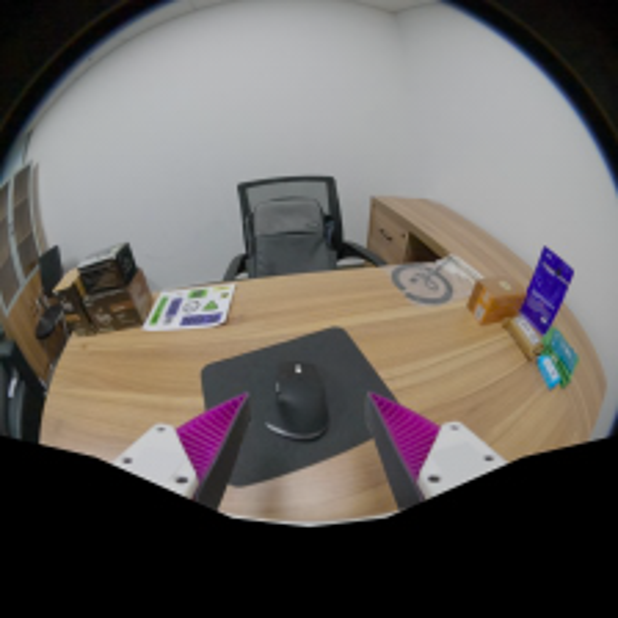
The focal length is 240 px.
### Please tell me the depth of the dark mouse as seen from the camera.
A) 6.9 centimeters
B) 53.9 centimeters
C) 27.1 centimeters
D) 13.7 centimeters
C)

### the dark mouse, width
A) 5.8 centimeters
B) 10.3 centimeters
A)

